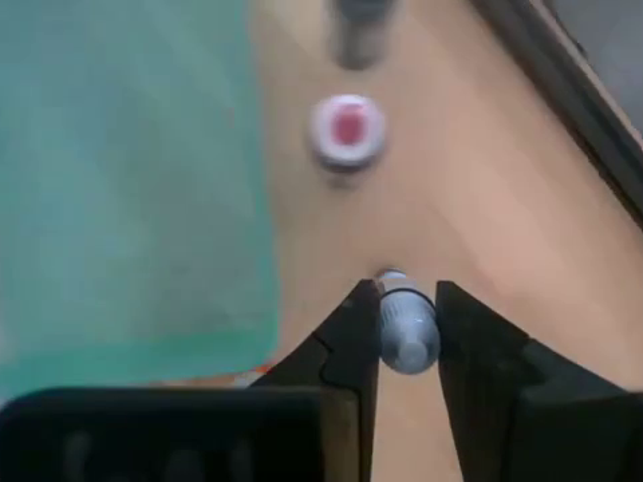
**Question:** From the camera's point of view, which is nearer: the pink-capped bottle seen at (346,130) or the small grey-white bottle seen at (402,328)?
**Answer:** the small grey-white bottle

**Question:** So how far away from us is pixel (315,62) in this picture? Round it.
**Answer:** 27cm

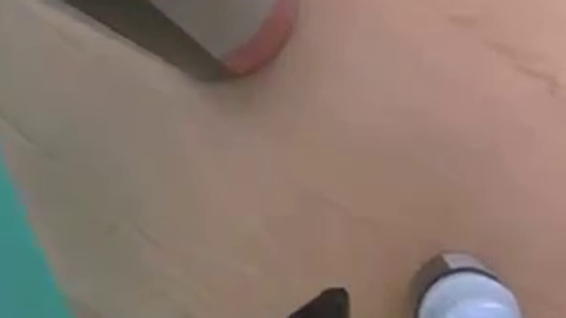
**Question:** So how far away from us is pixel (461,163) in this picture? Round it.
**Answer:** 13cm

